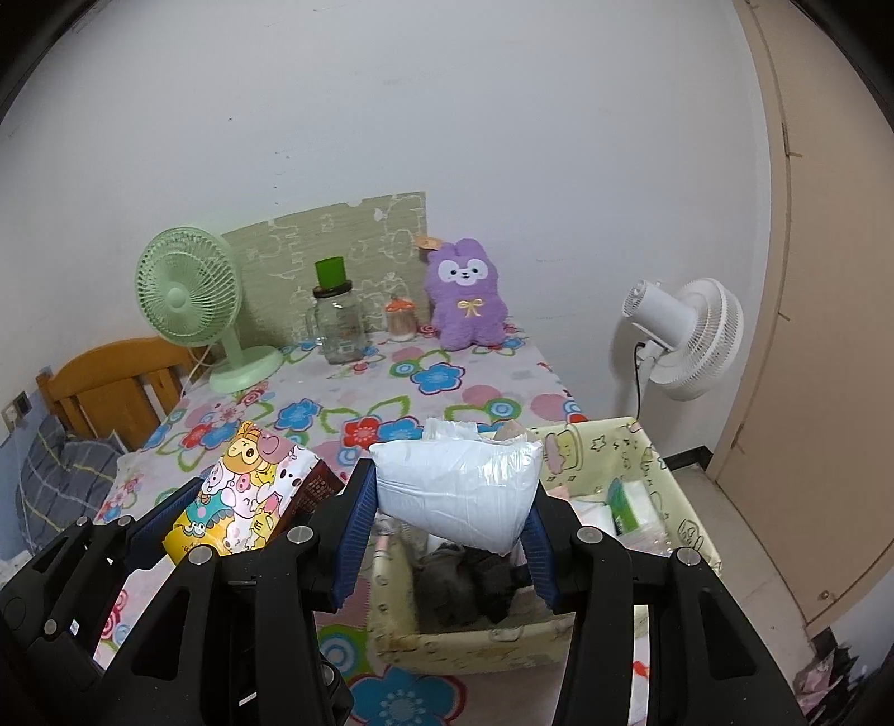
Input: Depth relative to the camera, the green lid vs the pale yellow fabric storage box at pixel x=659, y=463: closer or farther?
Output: farther
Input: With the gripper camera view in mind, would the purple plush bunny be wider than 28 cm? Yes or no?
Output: no
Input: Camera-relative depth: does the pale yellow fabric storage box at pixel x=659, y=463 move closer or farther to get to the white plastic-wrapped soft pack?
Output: closer
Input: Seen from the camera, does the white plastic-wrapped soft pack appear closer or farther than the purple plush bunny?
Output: closer
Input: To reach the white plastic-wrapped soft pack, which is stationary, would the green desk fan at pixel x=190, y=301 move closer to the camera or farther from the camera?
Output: closer
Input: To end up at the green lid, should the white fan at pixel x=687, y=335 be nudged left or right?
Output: left
